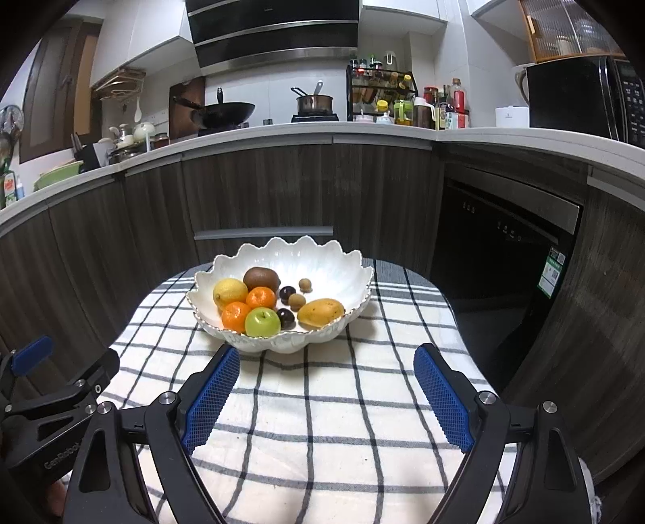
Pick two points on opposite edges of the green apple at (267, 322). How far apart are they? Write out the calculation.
Physical size ≈ 4.6 cm
Endpoints: (244, 322), (280, 322)
Size in the image = 280 - 244 = 36 px
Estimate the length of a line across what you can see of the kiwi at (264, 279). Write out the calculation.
Physical size ≈ 6.0 cm
Endpoints: (243, 278), (279, 280)
Size in the image = √((279 - 243)² + (280 - 278)²) = 36 px
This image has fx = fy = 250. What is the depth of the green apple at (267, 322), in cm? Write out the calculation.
Depth = focal length × physical size / size in the image = 250 × 4.6 / 36 = 31.9 cm
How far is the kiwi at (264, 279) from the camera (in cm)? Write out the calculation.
Depth = focal length × physical size / size in the image = 250 × 6.0 / 36 = 41.7 cm
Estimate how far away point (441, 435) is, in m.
0.199
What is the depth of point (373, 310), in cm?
39.9
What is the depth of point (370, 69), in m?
0.848
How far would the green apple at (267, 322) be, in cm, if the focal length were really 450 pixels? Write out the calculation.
Depth = focal length × physical size / size in the image = 450 × 4.6 / 36 = 57.5 cm
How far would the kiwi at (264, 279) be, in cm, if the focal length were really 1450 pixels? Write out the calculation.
Depth = focal length × physical size / size in the image = 1450 × 6.0 / 36 = 241.7 cm
